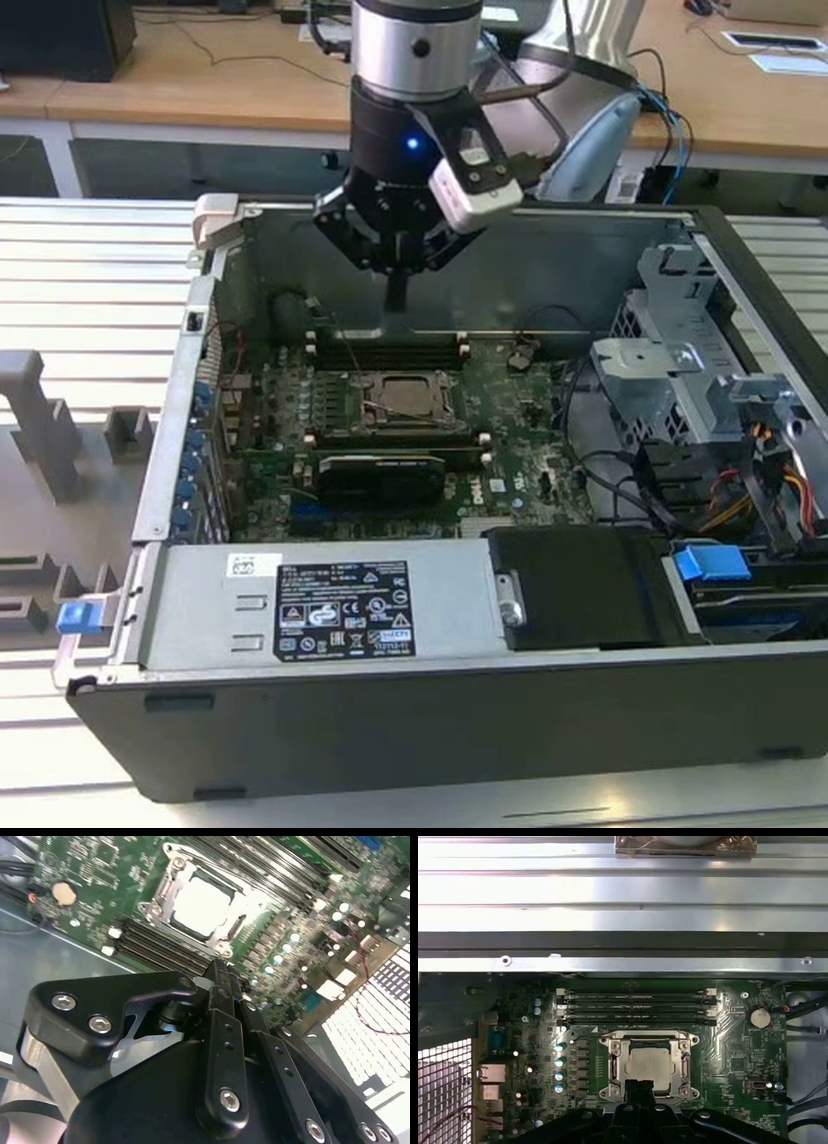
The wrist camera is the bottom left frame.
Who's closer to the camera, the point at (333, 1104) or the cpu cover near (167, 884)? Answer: Pretty sure it's the point at (333, 1104).
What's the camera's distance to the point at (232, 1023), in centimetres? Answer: The camera is 9.5 centimetres from the point at (232, 1023).
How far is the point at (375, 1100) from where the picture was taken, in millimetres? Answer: Roughly 177 millimetres from the viewpoint.
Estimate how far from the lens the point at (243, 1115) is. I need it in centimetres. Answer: Maybe 6.1 centimetres.
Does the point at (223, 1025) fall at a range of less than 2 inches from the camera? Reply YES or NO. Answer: NO
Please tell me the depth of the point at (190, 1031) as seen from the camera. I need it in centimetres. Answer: It's roughly 10.9 centimetres from the lens.
